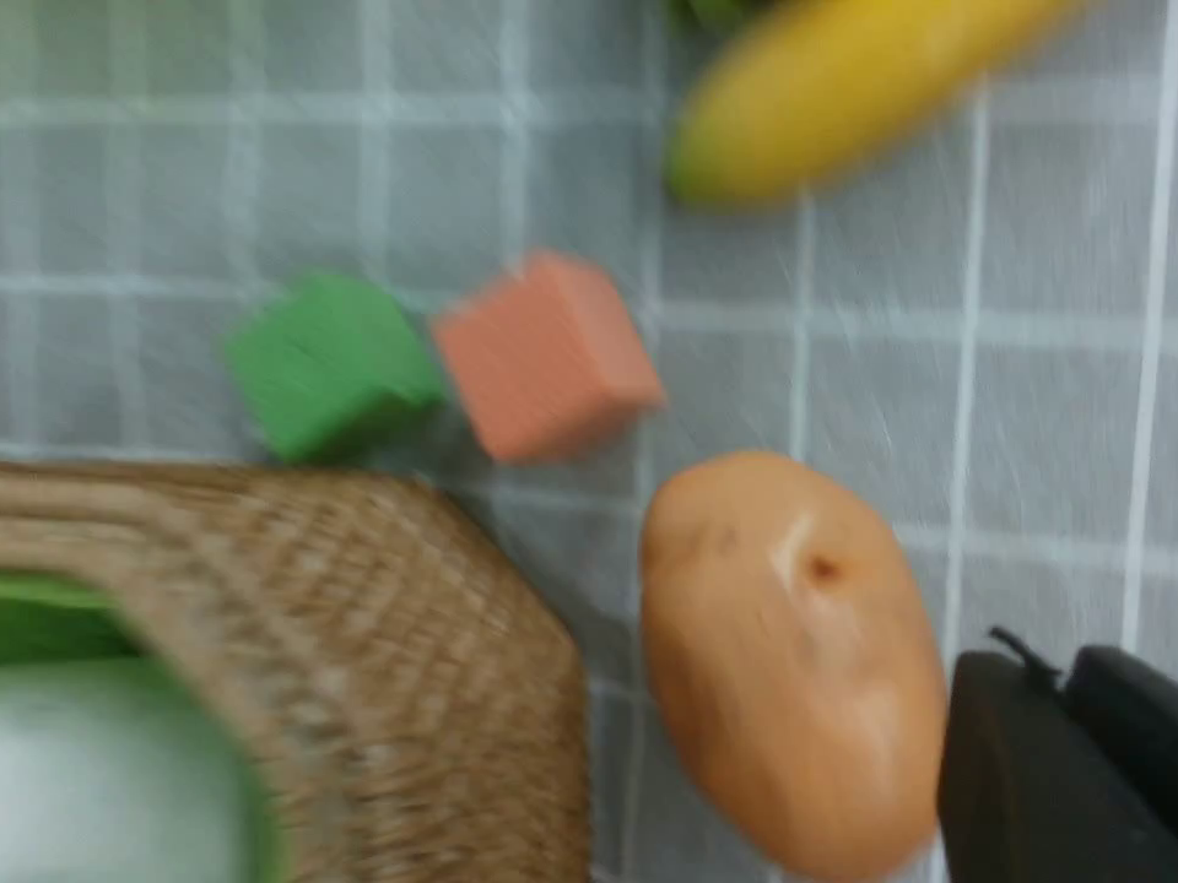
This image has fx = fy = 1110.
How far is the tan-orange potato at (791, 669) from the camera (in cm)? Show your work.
Real span ≈ 6.0 cm
Edge pixels: (661, 713), (929, 624)
Span in pixels = sqrt((929 - 661)^2 + (713 - 624)^2) = 282 px
Distance from the camera = focal length * real span / span in pixels = 1110 * 6.0 / 282 = 23.6 cm
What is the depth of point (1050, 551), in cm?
26.8
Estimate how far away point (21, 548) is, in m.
0.18
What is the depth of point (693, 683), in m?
0.23
